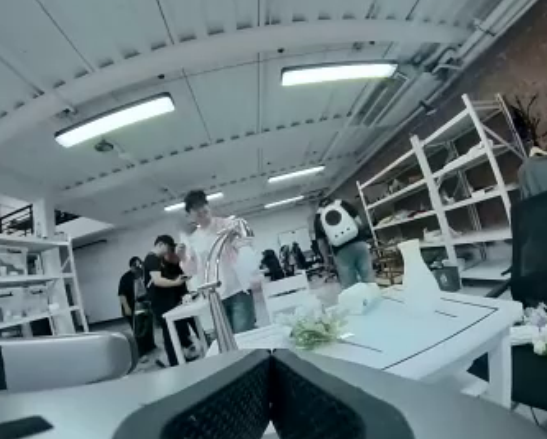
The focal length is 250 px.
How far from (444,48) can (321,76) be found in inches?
60.74

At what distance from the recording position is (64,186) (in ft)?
10.749

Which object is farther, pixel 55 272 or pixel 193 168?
pixel 193 168

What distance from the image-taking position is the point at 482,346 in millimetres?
373

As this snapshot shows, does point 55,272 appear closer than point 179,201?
Yes

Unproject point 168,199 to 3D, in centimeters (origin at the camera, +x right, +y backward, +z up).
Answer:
(-214.5, -483.8, 41.0)

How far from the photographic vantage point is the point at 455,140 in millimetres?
2742

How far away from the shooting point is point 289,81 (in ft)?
6.820

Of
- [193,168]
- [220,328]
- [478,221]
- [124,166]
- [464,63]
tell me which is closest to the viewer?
[220,328]

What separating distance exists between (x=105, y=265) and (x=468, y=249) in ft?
20.758

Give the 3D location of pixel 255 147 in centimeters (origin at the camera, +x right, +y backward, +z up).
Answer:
(-29.9, -404.6, 120.6)

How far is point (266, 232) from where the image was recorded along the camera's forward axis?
193.22 inches

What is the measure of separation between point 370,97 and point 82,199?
198.86 inches

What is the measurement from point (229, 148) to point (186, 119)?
1111mm

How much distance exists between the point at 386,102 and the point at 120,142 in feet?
11.615

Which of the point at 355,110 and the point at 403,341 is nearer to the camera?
the point at 403,341

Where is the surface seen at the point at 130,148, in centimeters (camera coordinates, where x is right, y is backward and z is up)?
(-192.8, -303.0, 96.4)

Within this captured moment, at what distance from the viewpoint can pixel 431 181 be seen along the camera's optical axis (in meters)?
2.699

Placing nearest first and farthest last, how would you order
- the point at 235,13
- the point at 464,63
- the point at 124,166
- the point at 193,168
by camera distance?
the point at 235,13 → the point at 464,63 → the point at 124,166 → the point at 193,168

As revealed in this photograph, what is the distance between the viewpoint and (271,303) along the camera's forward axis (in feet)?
6.119

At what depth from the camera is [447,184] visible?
291.9cm

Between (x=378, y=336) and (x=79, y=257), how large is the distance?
5.907 meters

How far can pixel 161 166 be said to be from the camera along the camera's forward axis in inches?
147.75
